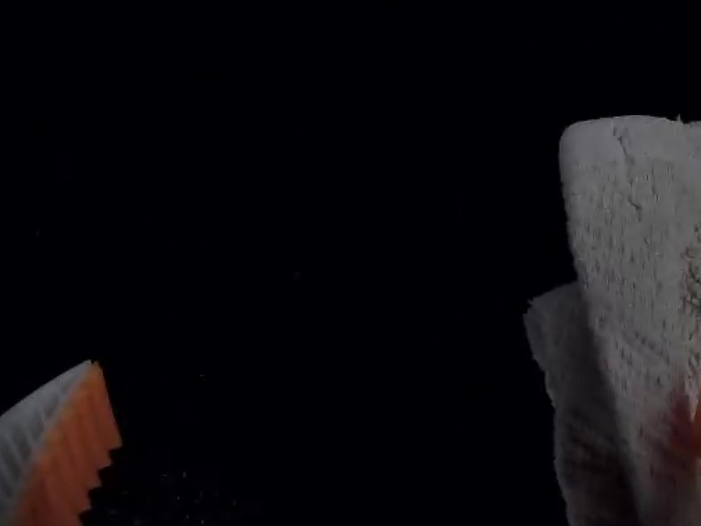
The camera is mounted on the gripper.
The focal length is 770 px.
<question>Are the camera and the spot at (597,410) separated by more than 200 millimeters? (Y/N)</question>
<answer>N</answer>
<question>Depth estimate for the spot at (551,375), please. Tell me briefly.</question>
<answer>The estimated depth of the spot at (551,375) from the camera is 151 millimeters.</answer>
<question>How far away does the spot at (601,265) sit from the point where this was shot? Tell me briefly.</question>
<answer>The z-distance from the camera to the spot at (601,265) is 148 millimeters.</answer>
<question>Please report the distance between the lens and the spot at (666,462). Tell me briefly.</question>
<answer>The spot at (666,462) lies at roughly 142 millimeters from the camera.</answer>
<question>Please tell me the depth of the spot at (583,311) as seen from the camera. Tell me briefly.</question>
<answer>The estimated depth of the spot at (583,311) from the camera is 148 millimeters.</answer>
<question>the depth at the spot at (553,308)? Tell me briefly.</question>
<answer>Looking through the camera, the spot at (553,308) is about 151 millimeters away.</answer>
